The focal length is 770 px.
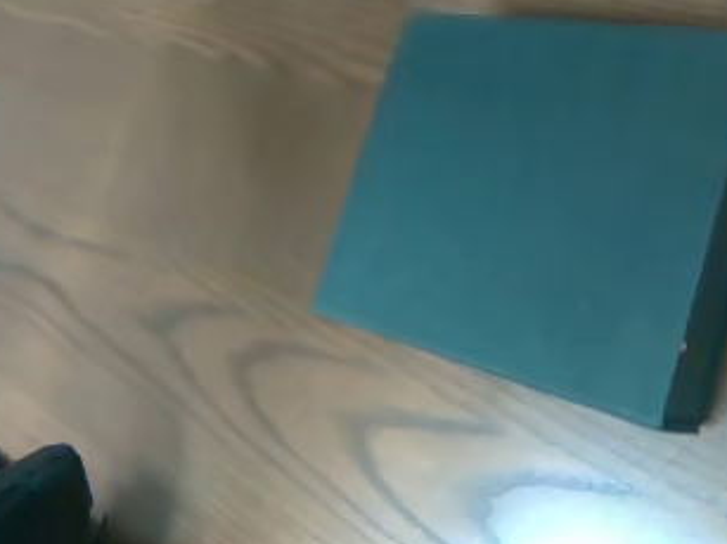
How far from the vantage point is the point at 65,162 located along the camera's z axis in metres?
0.750

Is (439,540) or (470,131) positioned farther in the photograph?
(439,540)

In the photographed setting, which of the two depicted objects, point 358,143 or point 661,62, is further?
point 358,143

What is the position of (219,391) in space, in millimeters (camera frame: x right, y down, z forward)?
(-102, 86, 580)

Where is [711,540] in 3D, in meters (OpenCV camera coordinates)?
(0.173, 0.133, 0.371)

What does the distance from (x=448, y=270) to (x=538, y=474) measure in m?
0.133

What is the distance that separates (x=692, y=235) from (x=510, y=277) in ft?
0.287

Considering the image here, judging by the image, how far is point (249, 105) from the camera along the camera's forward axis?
621 mm

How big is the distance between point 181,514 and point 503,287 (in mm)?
331

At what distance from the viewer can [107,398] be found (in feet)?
2.128

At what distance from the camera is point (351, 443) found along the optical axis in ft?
1.657

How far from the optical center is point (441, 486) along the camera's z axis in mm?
463

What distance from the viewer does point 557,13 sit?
47.5 centimetres

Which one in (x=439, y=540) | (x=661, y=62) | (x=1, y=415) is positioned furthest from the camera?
(x=1, y=415)

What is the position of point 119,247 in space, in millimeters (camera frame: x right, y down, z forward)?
(-204, -22, 679)

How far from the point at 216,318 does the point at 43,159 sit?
300 millimetres

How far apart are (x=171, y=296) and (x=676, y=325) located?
1.381 ft

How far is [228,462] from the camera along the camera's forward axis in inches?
22.13

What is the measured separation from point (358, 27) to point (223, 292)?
22.4cm

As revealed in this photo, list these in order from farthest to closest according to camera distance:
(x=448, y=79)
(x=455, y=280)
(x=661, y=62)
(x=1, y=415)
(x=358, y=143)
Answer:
(x=1, y=415), (x=358, y=143), (x=448, y=79), (x=455, y=280), (x=661, y=62)

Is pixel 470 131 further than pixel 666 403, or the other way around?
pixel 470 131

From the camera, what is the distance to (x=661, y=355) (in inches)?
12.51

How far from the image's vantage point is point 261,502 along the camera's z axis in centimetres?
53.9
